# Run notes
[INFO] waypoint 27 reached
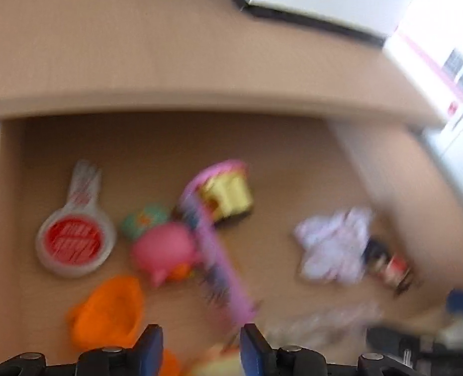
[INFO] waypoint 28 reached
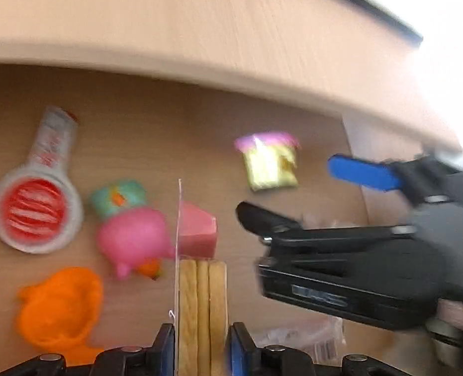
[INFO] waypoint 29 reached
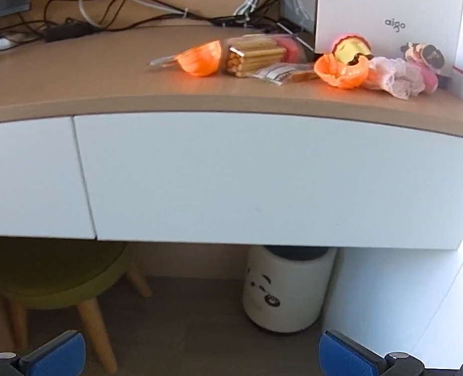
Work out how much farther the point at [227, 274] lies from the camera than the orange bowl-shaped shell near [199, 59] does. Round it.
103cm.
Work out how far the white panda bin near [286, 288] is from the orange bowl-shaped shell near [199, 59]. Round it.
87cm.
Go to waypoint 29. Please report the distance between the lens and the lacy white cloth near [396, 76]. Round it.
49cm.
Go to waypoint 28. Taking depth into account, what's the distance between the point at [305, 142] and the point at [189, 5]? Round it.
22cm.
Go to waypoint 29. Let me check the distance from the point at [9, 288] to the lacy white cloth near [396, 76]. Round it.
118cm.
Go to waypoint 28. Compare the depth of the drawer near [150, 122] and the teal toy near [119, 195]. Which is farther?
The drawer.
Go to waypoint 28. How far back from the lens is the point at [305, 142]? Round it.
39cm.
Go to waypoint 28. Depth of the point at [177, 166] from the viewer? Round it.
30cm.
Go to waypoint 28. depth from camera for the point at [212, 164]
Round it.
32cm.
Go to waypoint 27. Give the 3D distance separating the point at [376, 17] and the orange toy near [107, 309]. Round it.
42cm.
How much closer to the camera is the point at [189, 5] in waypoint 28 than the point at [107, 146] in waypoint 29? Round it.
31cm.
